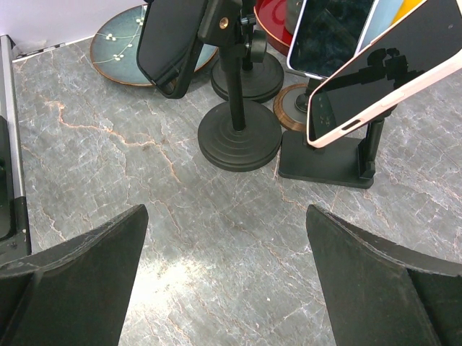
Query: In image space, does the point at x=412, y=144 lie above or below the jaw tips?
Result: above
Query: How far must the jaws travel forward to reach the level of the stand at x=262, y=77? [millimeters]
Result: 298 mm
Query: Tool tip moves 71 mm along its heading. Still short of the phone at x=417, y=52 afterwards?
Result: yes
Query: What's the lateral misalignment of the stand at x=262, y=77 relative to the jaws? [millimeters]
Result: right 52 mm
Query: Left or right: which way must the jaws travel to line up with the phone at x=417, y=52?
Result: right
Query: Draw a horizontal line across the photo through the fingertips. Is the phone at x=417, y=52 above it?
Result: yes
